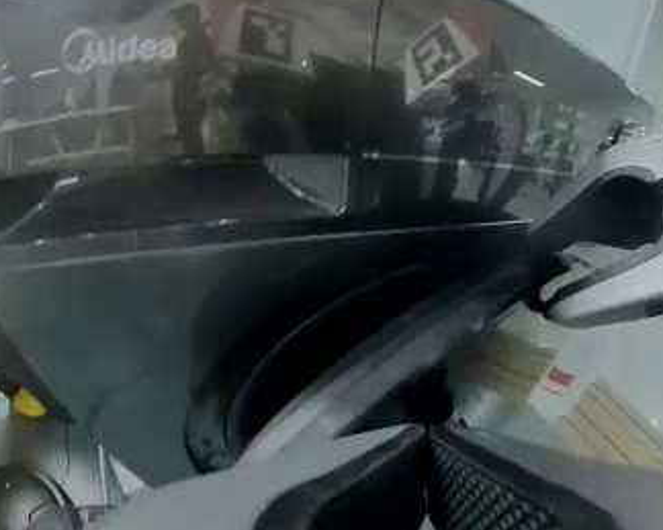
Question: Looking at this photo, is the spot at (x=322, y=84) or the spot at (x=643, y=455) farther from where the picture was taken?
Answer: The spot at (x=643, y=455), by depth.

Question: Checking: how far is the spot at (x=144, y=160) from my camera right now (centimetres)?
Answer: 12 cm.

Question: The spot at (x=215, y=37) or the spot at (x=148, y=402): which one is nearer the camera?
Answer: Closer: the spot at (x=215, y=37)

